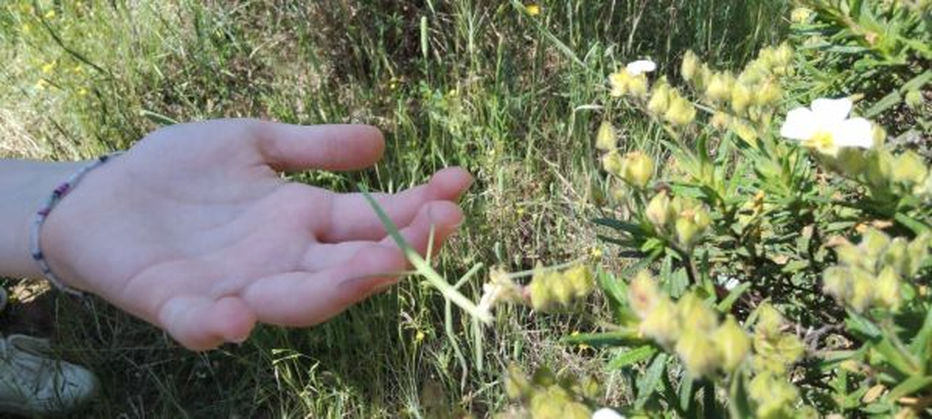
measured distance the beaded bracelet at pixel (47, 211) to the blade of grass at pixel (424, 264) (inches): 8
camera depth of the green leaf at pixel (606, 339) (inches): 22
closer: the blade of grass at pixel (424, 264) or the beaded bracelet: blade of grass
the white flower at pixel (828, 128) camera distance (inches): 22
